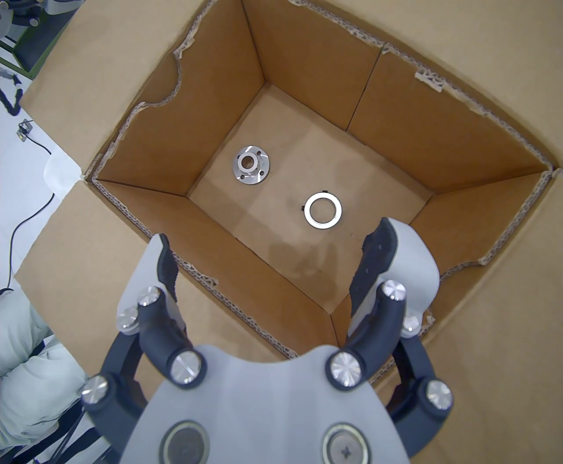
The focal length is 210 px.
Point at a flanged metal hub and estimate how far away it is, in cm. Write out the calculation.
Pixel: (250, 164)
Edge pixels: (245, 184), (257, 146)
Apparent span = sqrt((257 - 245)**2 + (184 - 146)**2) = 40 px
Physical span ~ 5.8 cm
Depth = focal length * physical span / apparent span = 210 * 5.8 / 40 = 30.4 cm
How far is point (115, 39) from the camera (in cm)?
17.7
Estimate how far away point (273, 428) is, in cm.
4.6
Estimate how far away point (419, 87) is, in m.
0.151
